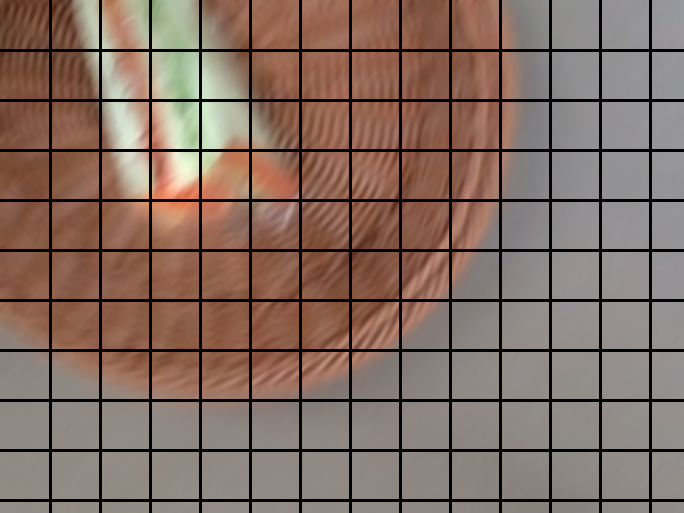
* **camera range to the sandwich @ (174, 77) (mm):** 447
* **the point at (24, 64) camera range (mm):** 508
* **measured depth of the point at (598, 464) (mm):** 559
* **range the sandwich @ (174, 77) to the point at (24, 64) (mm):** 108
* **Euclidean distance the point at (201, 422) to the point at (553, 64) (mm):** 269
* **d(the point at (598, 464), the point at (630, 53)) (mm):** 219
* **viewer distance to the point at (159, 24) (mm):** 455
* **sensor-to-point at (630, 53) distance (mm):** 491
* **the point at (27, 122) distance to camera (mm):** 517
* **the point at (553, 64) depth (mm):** 495
